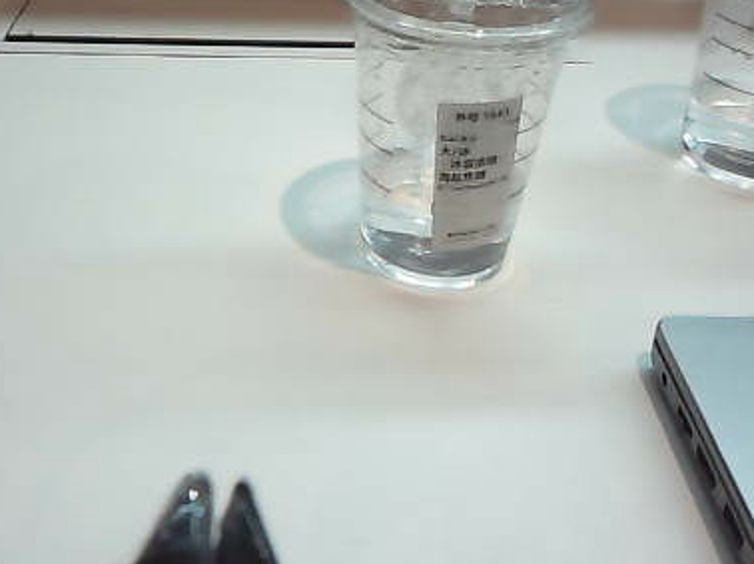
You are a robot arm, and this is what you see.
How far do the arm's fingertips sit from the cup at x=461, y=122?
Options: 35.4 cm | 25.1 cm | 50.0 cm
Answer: 25.1 cm
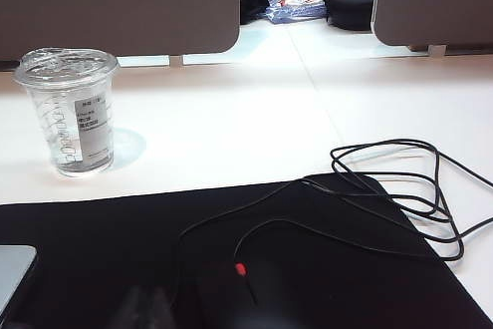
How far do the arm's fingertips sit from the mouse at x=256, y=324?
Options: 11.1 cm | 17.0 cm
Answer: 17.0 cm
